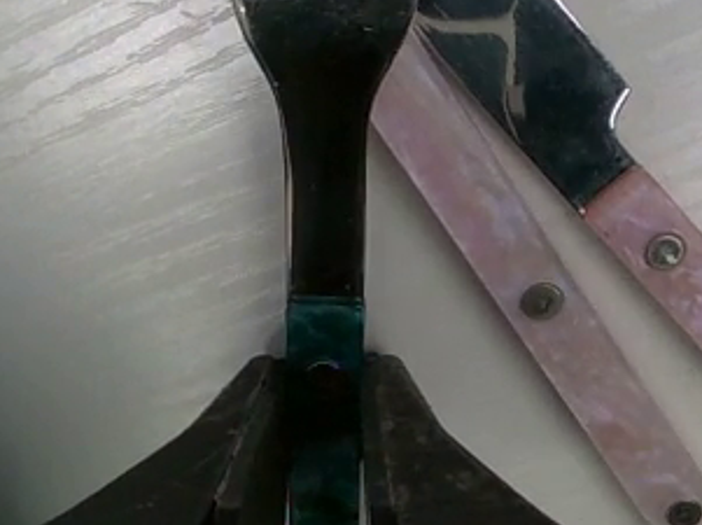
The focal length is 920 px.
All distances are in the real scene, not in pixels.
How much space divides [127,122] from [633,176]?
0.074m

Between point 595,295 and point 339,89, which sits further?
point 595,295

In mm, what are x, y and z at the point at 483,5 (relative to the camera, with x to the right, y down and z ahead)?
(18, -35, 123)

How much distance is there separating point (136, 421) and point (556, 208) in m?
0.076

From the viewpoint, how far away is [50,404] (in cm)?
15.1

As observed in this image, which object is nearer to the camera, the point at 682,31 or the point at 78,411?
the point at 682,31

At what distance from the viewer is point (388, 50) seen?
11.0cm

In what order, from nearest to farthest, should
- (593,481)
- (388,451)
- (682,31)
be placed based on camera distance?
(388,451) → (682,31) → (593,481)

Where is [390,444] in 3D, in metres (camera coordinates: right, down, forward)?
(0.004, 0.020, 0.101)

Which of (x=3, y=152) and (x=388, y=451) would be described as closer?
(x=388, y=451)

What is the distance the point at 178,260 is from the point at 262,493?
0.163 feet

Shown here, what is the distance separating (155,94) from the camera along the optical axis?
0.133 meters

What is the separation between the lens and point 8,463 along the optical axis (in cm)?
15.6

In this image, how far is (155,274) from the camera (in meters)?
0.142

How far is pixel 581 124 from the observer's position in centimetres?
12.9

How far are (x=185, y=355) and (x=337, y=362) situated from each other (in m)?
0.033

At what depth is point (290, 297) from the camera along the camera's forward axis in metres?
0.124

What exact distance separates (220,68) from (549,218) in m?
0.053

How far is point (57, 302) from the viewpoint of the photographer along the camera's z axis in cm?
14.5

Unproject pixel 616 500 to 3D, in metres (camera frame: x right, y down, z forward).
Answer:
(0.044, 0.040, 0.151)

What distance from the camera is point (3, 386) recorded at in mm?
151

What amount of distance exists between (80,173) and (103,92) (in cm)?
1.3

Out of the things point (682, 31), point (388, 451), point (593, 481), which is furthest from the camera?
point (593, 481)
